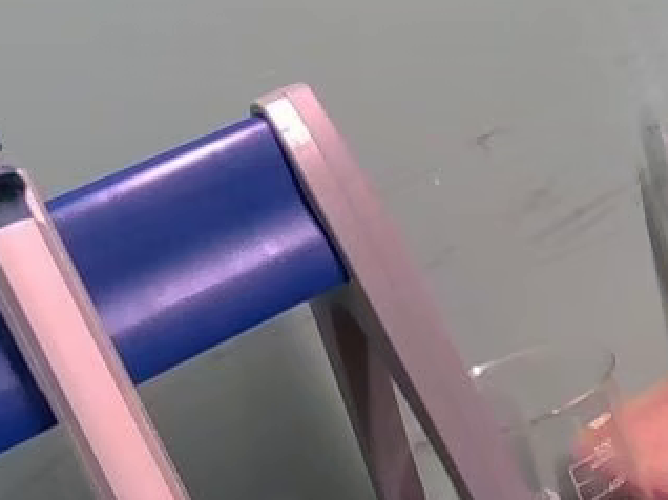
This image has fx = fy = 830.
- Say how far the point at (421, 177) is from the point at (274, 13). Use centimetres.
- 12.5 cm.
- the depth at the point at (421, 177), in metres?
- 0.500 m.
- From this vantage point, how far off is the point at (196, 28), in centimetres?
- 45.7 cm.
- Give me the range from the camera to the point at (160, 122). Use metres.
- 0.449 m.
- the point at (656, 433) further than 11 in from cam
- Yes.
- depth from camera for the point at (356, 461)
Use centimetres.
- 47.9 cm.
